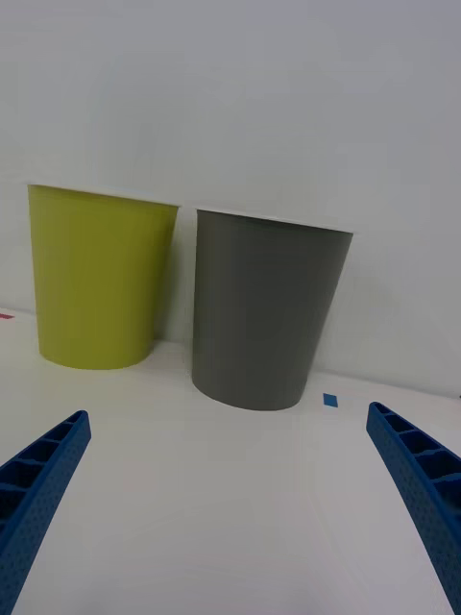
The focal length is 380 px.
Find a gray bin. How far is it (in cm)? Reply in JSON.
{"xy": [264, 312], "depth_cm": 42.4}
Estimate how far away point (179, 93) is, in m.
0.550
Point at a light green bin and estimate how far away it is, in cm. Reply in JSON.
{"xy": [99, 279], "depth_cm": 46.4}
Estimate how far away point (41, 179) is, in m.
0.617
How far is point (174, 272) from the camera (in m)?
0.630
